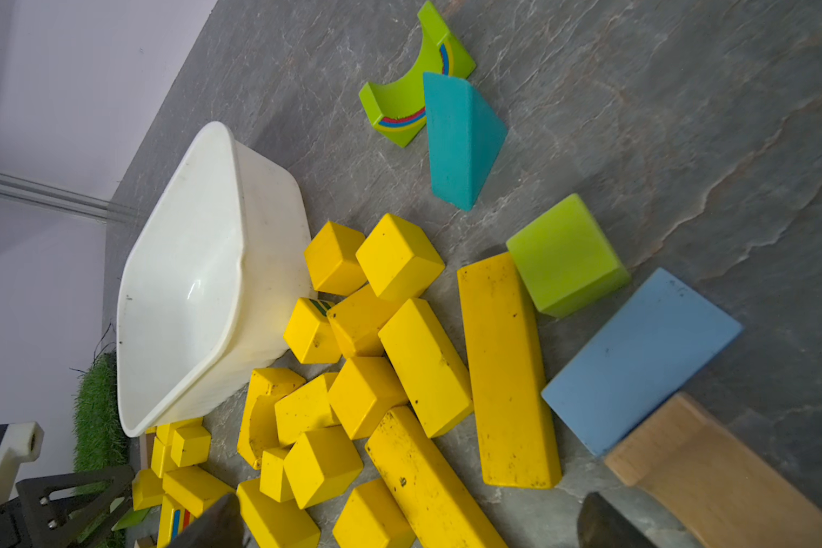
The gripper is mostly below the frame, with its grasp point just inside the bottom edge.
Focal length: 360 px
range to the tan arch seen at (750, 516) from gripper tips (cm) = 10.1
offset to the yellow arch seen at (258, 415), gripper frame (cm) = 10.7 left, 9.0 down, 13.7 forward
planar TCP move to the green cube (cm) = 5.5 right, 4.6 up
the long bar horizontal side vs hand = right
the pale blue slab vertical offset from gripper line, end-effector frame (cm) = 1.8 up
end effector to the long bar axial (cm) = 4.8
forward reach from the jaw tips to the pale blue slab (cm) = 4.3
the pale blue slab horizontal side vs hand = right
